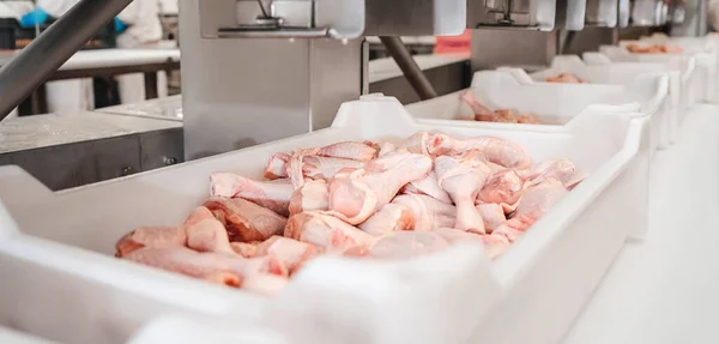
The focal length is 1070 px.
Going straight from the metal pipe at (409,67) to the white plastic bin in background at (551,102) covers 0.3 metres.
Seen from the camera, of the chicken leg at (464,186) and the metal pipe at (409,67) the further one is the metal pipe.
Measured from the camera, the white plastic bin in background at (551,102) is 2.1 metres away.
Along the camera's viewing axis, the spot at pixel (352,88) is 1.7 metres out.
